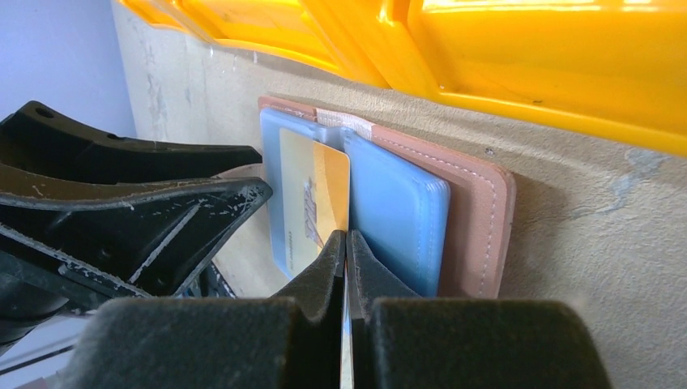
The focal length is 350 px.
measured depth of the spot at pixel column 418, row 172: 112mm.
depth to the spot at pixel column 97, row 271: 156mm.
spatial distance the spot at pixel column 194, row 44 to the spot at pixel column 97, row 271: 194mm.
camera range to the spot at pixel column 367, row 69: 80mm.
